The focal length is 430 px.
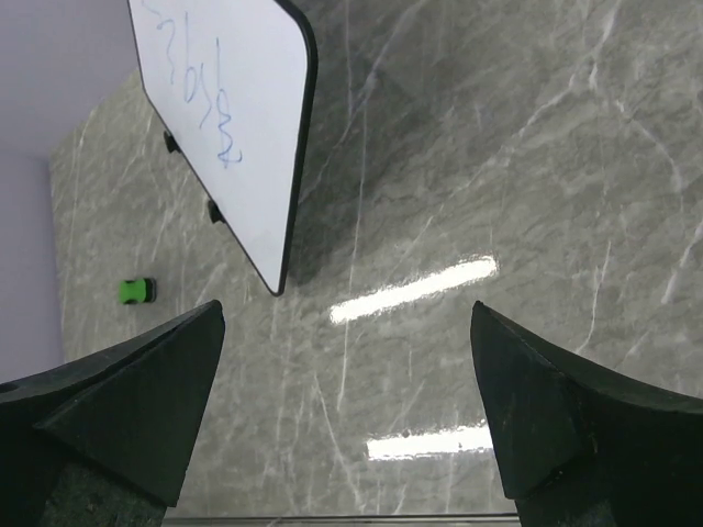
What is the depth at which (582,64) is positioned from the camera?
352 mm

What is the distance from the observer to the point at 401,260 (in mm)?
429

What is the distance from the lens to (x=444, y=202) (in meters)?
0.409

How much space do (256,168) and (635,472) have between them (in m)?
0.373

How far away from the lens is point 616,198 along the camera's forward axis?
0.333m

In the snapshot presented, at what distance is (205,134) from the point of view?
477 millimetres

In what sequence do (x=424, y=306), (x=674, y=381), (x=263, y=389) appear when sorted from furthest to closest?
(x=263, y=389), (x=424, y=306), (x=674, y=381)

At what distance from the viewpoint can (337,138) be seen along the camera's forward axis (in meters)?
0.482

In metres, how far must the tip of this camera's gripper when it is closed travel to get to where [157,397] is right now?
0.065

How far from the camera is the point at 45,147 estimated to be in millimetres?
876

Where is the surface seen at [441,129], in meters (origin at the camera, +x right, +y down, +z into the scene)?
(0.078, -0.128, 0.415)

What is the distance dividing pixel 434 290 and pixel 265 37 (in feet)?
0.831

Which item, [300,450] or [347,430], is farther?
[300,450]

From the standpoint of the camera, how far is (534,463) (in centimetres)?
9.5

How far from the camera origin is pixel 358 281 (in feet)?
1.493

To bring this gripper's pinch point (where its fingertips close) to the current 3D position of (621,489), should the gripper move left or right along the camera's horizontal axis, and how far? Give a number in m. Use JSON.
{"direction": "right", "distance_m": 0.045}

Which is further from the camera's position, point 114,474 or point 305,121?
point 305,121

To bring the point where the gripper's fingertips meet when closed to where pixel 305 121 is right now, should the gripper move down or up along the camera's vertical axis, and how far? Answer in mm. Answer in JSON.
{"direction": "up", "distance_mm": 115}

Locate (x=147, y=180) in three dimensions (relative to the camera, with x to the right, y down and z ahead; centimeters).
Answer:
(-33.6, -12.8, 67.9)

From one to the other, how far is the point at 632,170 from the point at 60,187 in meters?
0.954

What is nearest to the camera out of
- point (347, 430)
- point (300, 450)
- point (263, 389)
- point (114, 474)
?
point (114, 474)

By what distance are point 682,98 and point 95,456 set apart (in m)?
0.402

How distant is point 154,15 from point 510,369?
54.9 cm

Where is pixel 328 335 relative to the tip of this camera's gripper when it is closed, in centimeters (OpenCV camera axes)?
(-2.9, 6.2, 32.1)

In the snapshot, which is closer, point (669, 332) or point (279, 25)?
point (279, 25)

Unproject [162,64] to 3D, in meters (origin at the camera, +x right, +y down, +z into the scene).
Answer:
(-0.240, -0.239, 0.517)

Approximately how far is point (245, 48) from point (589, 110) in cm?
27.7
